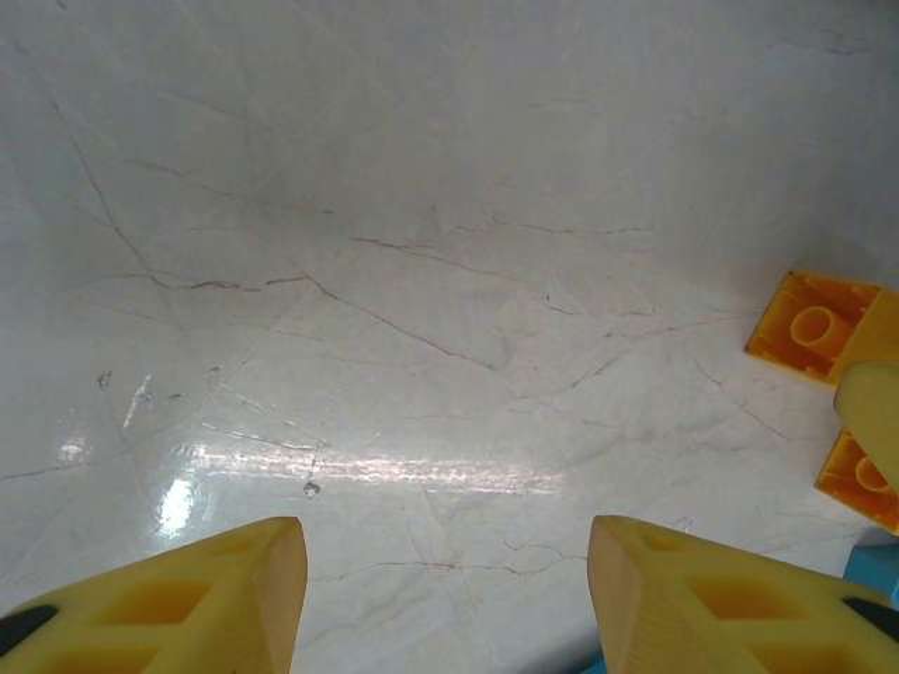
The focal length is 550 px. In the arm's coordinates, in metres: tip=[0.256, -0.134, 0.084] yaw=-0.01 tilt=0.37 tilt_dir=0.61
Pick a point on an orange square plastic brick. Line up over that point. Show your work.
Orange square plastic brick: pixel (822, 323)
Where the gripper would land: (371, 410)
Error right in the image ≈ 0.138 m
Error up in the image ≈ 0.019 m
Image right, in the arm's axes = (cos(yaw), sin(yaw)) = (cos(-0.01), sin(-0.01)) = (1.000, -0.010)
Image up, in the arm's axes = (-sin(yaw), cos(yaw)) = (0.010, 1.000)
Move = error right × image right + error up × image up = 0.138 × (1.000, -0.010) + 0.019 × (0.010, 1.000) = (0.138, 0.018) m
New position = tip + move = (0.256, -0.134) + (0.138, 0.018) = (0.394, -0.116) m
Distance to move = √(0.138² + 0.018²) = 0.139 m
Lined up before moving (within 0.02 m)? 0.139 ≥ 0.02, so no
